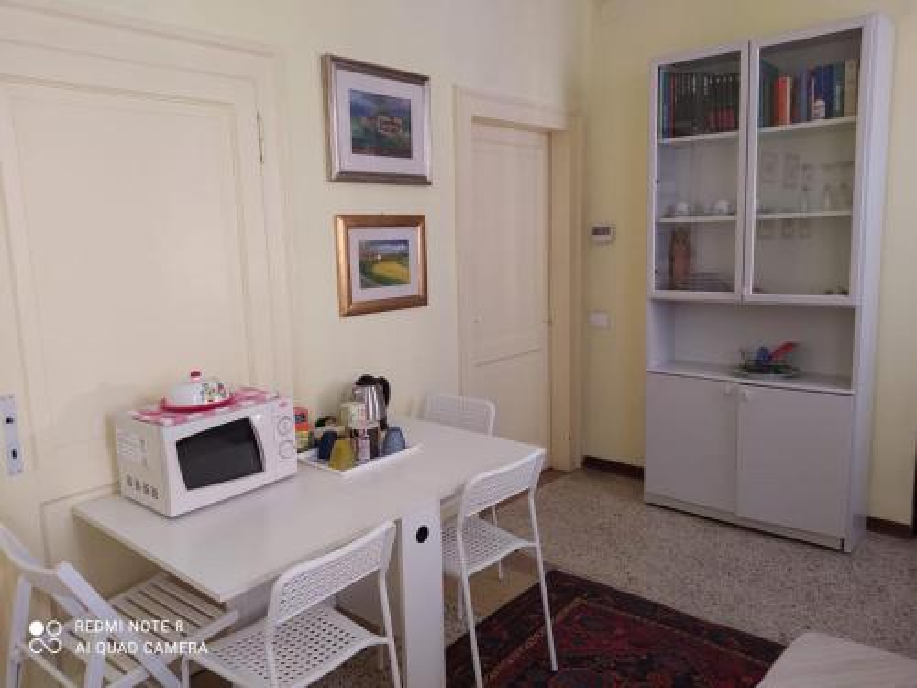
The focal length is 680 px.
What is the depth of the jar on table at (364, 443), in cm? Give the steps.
Edges: (364, 420), (364, 462)
Physical size ≈ 14.7 cm
Size in the image = 462 - 420 = 42 px
Depth = focal length · physical size / size in the image = 680 · 14.7 / 42 = 238.0 cm
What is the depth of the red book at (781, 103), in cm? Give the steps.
Edges: (783, 74), (782, 125)
Physical size ≈ 23.5 cm
Size in the image = √((783 - 782)² + (125 - 74)²) = 51 px
Depth = focal length · physical size / size in the image = 680 · 23.5 / 51 = 313.3 cm
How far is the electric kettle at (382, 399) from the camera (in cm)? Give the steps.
Edges: (357, 377), (387, 426)
Physical size ≈ 21.9 cm
Size in the image = √((387 - 357)² + (426 - 377)²) = 57 px
Depth = focal length · physical size / size in the image = 680 · 21.9 / 57 = 261.3 cm
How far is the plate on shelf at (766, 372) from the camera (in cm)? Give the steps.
Edges: (734, 370), (799, 372)
Physical size ≈ 31.7 cm
Size in the image = √((799 - 734)² + (372 - 370)²) = 65 px
Depth = focal length · physical size / size in the image = 680 · 31.7 / 65 = 331.6 cm
